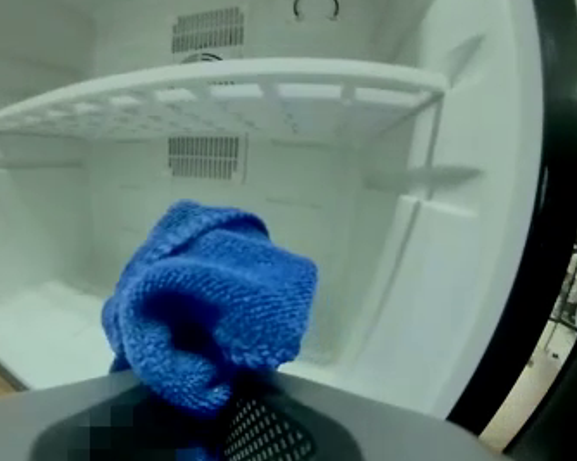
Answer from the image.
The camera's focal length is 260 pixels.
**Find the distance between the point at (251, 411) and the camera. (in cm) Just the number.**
8.0

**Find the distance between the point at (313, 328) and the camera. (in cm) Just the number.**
29.0

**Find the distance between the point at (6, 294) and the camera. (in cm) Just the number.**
17.8

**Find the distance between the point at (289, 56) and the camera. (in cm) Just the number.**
24.6

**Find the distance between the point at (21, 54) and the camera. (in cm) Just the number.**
15.3

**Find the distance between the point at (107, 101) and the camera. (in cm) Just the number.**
11.8

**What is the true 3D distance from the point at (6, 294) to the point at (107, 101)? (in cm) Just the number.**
26.9

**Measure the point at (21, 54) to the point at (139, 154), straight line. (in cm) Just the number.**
19.0

